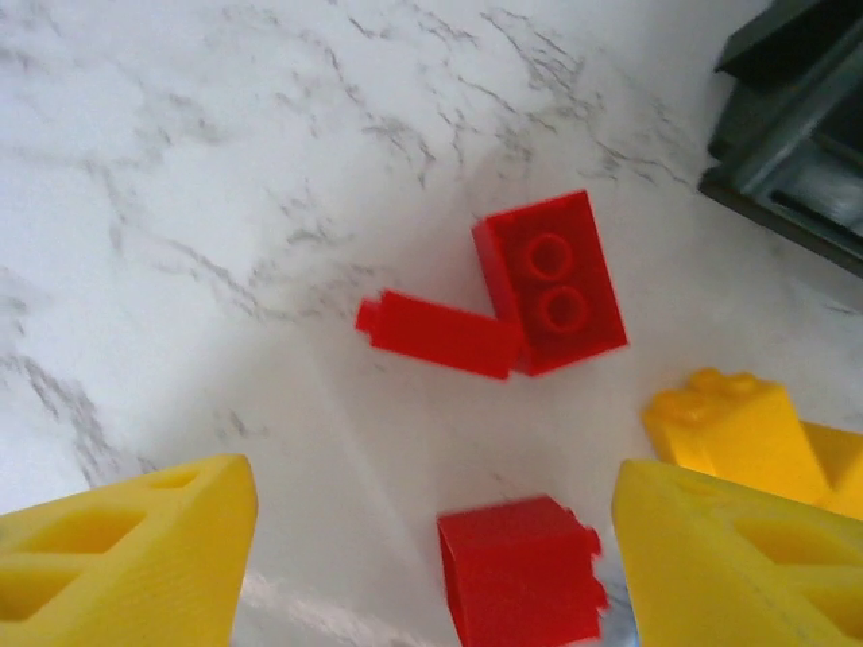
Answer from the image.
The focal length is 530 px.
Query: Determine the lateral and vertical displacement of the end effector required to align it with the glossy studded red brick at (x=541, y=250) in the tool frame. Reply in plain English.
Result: For a straight-on approach to the glossy studded red brick at (x=541, y=250), shift the end effector 3.0 cm right and 1.5 cm up.
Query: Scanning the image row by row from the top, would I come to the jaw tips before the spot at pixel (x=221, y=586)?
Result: Yes.
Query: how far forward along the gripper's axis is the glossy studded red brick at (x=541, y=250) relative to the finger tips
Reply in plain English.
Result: For the fingertips to be even with the glossy studded red brick at (x=541, y=250), the arm must advance 7.6 cm.
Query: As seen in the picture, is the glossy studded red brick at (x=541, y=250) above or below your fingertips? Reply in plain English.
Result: In the picture, the glossy studded red brick at (x=541, y=250) is above the fingertips.
